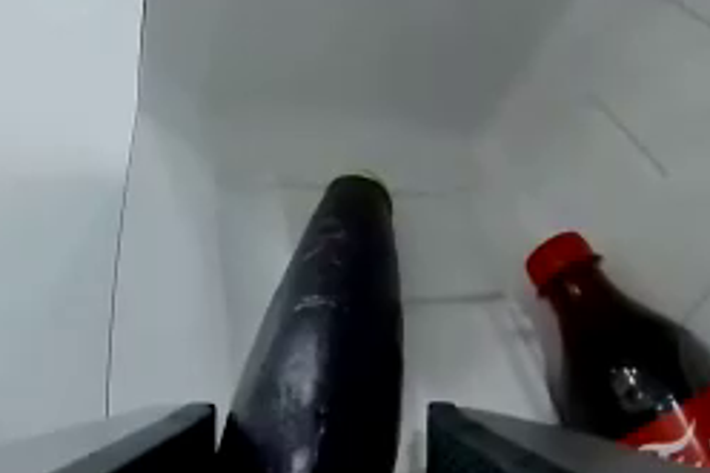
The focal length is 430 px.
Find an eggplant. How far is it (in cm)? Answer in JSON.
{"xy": [307, 448], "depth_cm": 8.0}
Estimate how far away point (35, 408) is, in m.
0.134
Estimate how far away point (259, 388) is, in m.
0.093
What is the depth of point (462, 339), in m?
0.166
